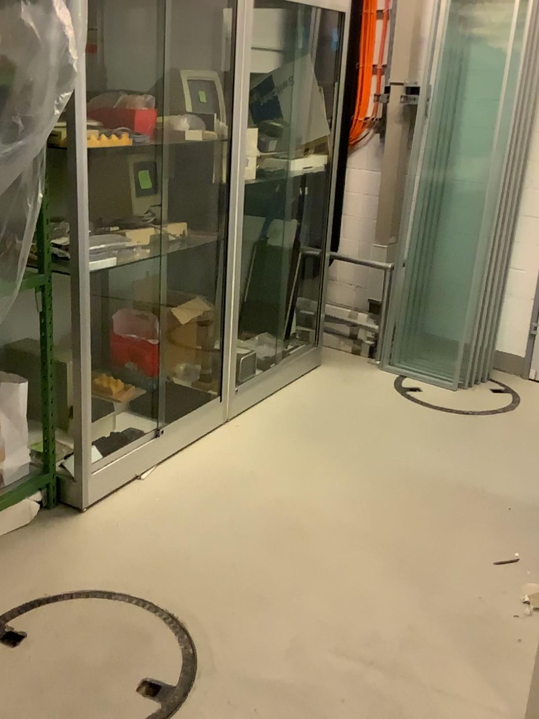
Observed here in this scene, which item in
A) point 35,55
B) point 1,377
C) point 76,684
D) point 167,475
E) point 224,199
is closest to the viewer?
point 76,684

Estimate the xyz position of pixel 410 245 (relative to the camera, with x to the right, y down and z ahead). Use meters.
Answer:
(0.81, -0.66, 4.63)

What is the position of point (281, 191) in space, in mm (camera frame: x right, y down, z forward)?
(65, -922, 4396)

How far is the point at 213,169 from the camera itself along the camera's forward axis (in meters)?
3.62

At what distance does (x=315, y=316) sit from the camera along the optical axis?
197 inches

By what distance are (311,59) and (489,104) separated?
0.94 metres

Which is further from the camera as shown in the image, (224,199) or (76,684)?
(224,199)

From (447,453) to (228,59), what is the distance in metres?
2.00

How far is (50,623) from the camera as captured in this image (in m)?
2.37

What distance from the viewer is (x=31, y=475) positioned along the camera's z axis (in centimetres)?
288

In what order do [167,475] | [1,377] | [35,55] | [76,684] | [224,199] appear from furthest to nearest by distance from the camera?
[224,199], [167,475], [1,377], [35,55], [76,684]

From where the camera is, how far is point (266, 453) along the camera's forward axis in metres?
3.52

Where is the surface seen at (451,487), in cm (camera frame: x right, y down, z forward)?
(74, 51, 331)

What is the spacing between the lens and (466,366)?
4.43 m

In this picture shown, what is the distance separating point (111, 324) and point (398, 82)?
244 centimetres

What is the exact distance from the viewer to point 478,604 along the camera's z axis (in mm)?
2573

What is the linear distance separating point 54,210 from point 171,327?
1.26 meters

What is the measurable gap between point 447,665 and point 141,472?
57.1 inches

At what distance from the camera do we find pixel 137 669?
7.26ft

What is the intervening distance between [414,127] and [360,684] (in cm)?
322

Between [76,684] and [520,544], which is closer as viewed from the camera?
[76,684]

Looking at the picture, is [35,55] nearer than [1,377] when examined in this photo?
Yes

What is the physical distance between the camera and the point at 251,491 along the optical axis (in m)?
3.20
